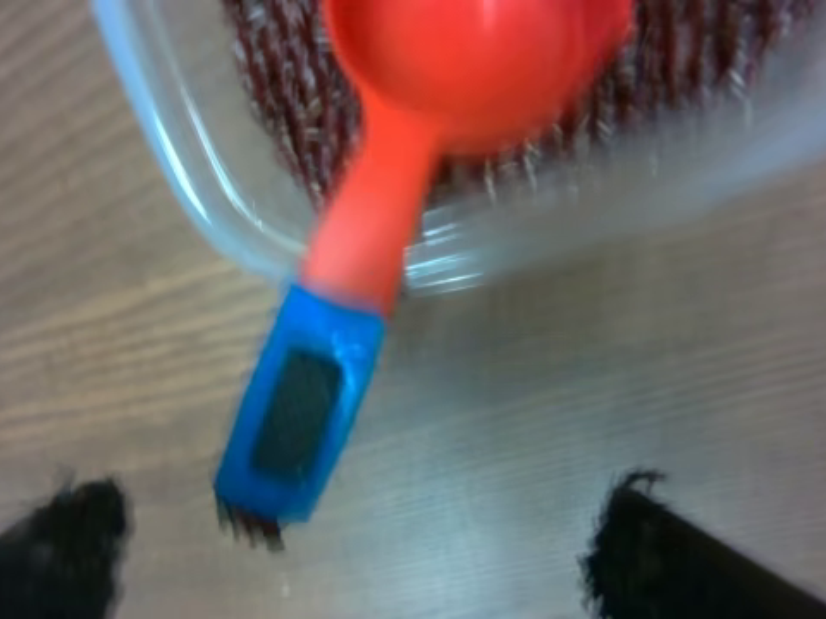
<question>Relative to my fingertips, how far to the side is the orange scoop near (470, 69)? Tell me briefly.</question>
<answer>About 2.3cm to the right.</answer>
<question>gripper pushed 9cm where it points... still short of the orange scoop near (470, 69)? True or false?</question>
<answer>False.</answer>
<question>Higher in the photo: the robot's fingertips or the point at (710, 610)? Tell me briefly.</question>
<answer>In the photo, the robot's fingertips appear higher than the point at (710, 610).</answer>
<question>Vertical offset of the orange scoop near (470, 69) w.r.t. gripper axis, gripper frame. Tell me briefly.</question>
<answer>6.7cm up in the tool frame.</answer>
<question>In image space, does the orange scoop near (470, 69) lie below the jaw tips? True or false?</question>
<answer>False.</answer>
